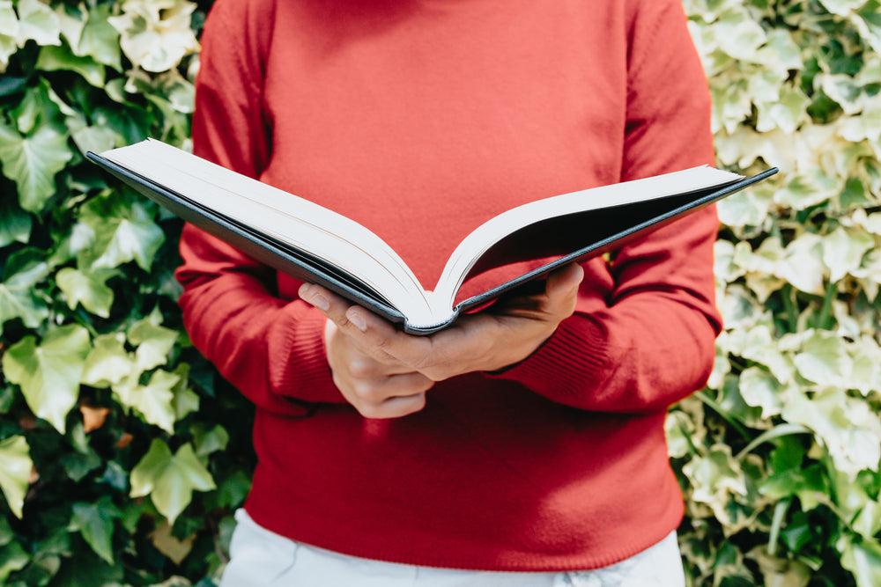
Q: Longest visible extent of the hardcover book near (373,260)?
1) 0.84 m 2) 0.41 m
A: 2
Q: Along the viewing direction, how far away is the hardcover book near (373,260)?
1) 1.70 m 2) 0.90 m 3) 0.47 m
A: 3
